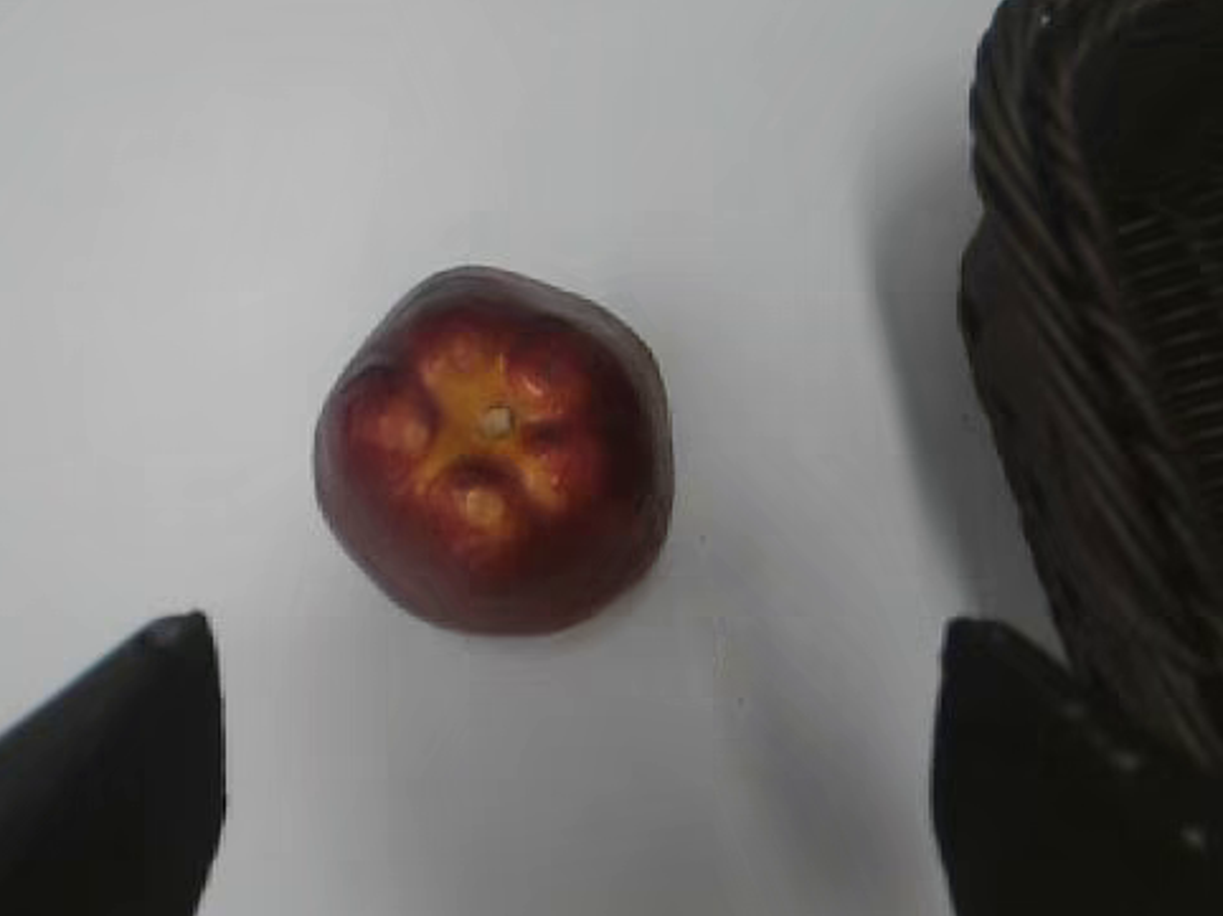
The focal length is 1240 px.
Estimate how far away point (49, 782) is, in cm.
8.7
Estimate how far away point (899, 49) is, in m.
0.333
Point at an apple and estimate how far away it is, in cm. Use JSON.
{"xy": [493, 452], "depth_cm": 22.6}
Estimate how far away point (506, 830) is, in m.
0.289
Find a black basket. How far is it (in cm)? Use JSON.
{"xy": [1160, 313], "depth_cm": 32.0}
